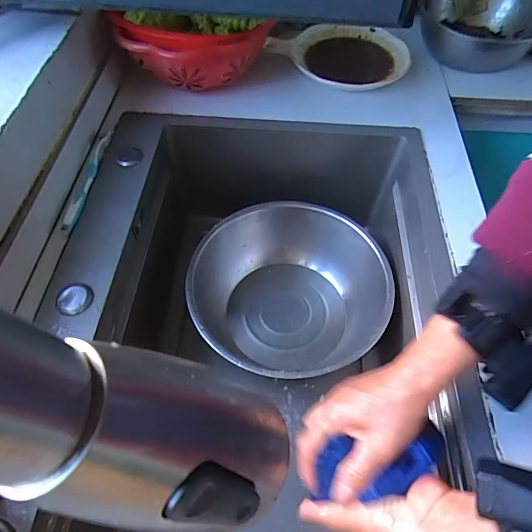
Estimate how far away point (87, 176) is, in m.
0.518
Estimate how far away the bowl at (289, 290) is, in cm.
61.4
